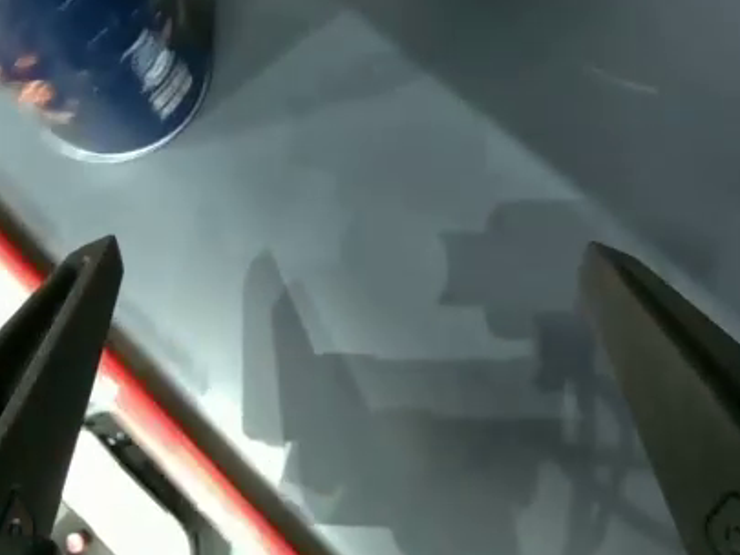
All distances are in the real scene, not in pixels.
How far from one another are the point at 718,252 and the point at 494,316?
0.081 m

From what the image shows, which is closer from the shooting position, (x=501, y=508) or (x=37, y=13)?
(x=37, y=13)

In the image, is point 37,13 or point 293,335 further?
point 293,335

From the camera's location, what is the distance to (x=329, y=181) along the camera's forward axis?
0.715 ft

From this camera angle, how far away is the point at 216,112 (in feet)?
0.732

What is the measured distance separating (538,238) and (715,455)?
0.134 meters

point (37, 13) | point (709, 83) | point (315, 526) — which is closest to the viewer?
point (37, 13)

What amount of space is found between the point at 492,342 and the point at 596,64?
0.114 m

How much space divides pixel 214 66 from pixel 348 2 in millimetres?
59

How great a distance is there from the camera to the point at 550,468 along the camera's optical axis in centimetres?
19.8

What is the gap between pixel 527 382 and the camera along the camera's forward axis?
8.02 inches

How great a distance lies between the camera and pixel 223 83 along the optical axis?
226mm

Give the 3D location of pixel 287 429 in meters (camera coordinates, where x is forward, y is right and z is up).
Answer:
(0.197, -0.028, -0.051)

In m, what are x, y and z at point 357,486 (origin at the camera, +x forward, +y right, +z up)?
(0.194, -0.005, -0.068)

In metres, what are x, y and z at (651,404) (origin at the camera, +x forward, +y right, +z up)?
(0.105, 0.047, -0.021)

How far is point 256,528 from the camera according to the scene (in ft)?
0.620

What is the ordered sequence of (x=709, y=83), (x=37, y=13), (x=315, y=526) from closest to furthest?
(x=37, y=13) < (x=315, y=526) < (x=709, y=83)

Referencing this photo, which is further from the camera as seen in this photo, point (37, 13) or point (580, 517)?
point (580, 517)

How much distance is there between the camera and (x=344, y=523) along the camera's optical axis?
0.191 metres

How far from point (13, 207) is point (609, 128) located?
0.727ft

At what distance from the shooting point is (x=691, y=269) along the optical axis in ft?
0.704

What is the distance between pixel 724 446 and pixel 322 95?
0.180 meters

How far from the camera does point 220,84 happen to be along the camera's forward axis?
8.89 inches
